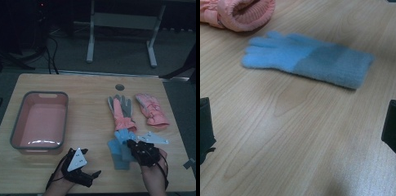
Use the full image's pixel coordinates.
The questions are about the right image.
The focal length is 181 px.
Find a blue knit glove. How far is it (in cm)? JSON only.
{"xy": [308, 59], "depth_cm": 18.6}
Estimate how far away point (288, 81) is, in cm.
18.0
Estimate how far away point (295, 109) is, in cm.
15.6
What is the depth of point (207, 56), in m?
0.21
